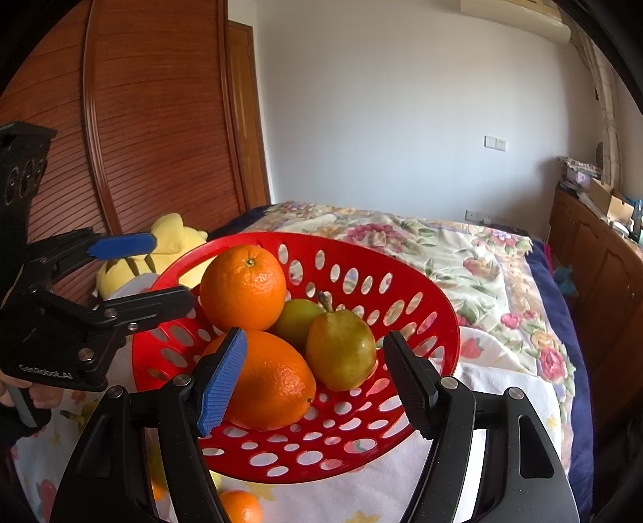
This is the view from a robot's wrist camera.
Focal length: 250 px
Question: What's the distance to the yellow plush toy near (x=161, y=253) from the camera position?
Answer: The yellow plush toy near (x=161, y=253) sits about 617 millimeters away.

Question: Compute the depth of the red perforated basket near (x=405, y=277) in camera coordinates.
Answer: Looks like 204 millimeters.

Question: between the spot at (x=255, y=290) and the spot at (x=484, y=229) which is further from camera
Answer: The spot at (x=484, y=229) is deeper.

Question: Find the distance between the spot at (x=476, y=409) and the camera.
Answer: The depth is 56 millimeters.

Question: does the spot at (x=281, y=59) sit closer to the lens than the spot at (x=510, y=179) does
Answer: Nope.

Question: Judging from the image, how far is the red perforated basket near (x=405, y=277) from the yellow plush toy near (x=161, y=253)?
Answer: About 668 millimeters apart.

Question: Could you estimate how far the spot at (x=407, y=251) is from the camera?
Answer: 915 millimeters.

